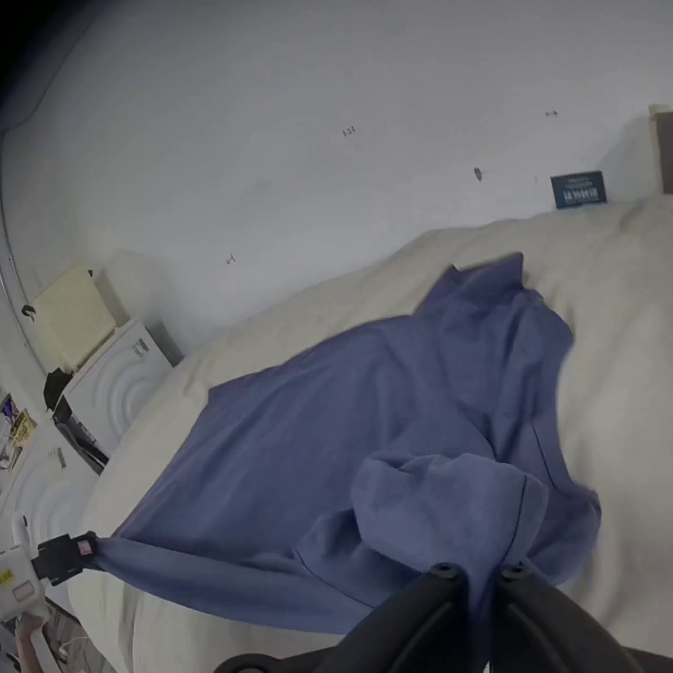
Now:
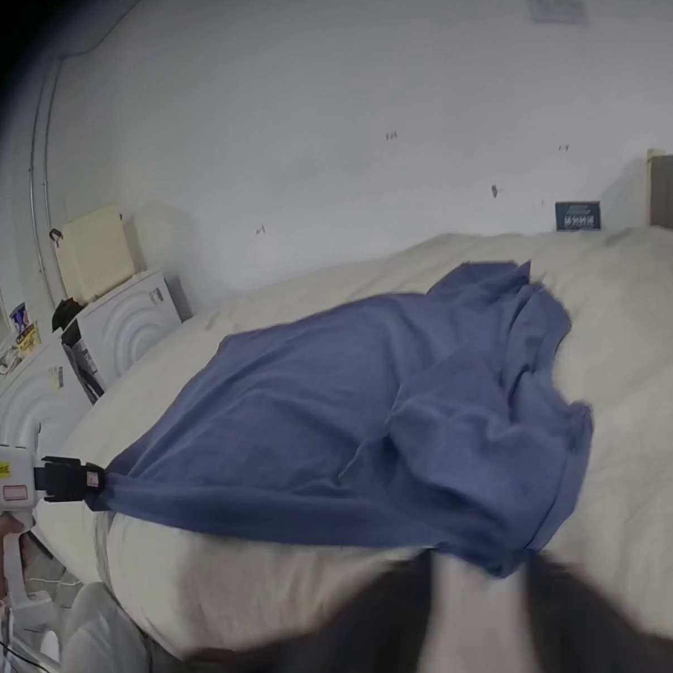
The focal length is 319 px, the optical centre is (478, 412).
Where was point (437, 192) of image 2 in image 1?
[413, 185]
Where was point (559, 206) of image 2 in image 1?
[556, 180]
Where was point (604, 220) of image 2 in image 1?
[609, 191]
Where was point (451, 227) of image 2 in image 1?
[435, 222]
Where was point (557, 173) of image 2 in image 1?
[548, 143]
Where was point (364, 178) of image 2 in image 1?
[329, 183]
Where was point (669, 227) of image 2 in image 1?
out of view
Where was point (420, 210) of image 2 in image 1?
[398, 208]
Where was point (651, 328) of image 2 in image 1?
out of view
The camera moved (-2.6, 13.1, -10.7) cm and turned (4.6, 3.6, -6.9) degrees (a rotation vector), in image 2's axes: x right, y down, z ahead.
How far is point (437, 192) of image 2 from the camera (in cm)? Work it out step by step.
Same point in image 1: (413, 185)
Lens distortion: too large to triangulate
Depth by eye: about 98.2 cm
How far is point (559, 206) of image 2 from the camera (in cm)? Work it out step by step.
Same point in image 1: (556, 180)
Lens distortion: too large to triangulate
Depth by eye: about 100.9 cm
